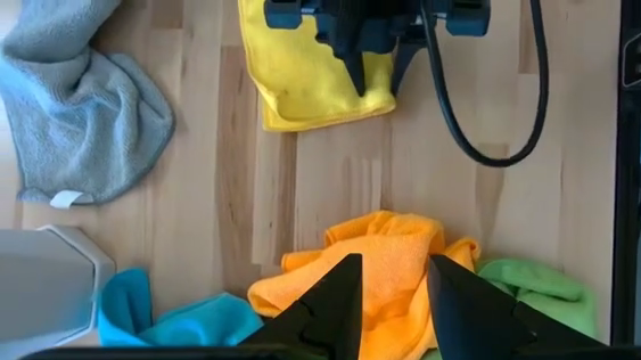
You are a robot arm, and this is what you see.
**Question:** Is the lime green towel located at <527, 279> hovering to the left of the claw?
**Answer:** No

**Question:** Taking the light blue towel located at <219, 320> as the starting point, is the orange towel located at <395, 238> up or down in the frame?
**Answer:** Up

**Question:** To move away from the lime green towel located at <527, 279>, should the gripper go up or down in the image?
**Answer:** Up

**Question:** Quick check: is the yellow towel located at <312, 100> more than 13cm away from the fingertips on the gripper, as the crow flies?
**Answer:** Yes

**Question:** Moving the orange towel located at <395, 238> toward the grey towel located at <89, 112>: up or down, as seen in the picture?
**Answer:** Up

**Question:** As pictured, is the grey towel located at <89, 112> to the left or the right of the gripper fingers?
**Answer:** Left

